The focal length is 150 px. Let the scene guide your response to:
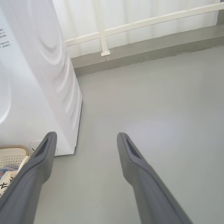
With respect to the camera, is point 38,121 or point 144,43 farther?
point 144,43

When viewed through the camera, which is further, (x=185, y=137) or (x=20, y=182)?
(x=185, y=137)

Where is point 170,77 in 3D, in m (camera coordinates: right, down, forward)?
(0.329, -0.195, 0.982)

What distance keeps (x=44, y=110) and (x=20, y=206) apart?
44.0 centimetres

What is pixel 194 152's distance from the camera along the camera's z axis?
22.70 inches

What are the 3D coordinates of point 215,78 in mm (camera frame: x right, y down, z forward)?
(525, -169, 898)

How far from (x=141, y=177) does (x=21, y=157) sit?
0.622m

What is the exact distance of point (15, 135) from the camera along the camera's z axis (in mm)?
509

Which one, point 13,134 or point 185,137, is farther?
point 185,137

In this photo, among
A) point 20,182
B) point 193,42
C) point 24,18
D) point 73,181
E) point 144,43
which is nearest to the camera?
point 20,182

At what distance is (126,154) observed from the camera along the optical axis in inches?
3.53

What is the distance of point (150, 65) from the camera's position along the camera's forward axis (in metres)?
1.147

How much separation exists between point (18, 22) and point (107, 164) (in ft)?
1.702

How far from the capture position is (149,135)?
26.04 inches

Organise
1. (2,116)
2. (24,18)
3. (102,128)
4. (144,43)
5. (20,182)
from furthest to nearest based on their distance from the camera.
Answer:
(144,43) → (102,128) → (2,116) → (24,18) → (20,182)

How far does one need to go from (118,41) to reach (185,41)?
49.5 cm

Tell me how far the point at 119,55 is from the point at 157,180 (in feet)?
4.038

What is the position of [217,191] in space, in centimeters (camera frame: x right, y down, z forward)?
(29.7, 22.5, 46.8)

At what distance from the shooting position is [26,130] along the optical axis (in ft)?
1.627

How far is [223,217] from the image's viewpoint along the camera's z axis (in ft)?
1.367

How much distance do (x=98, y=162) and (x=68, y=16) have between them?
1.097 m

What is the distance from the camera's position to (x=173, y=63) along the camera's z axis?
1.111 m

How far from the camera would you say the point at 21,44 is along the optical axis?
344 mm
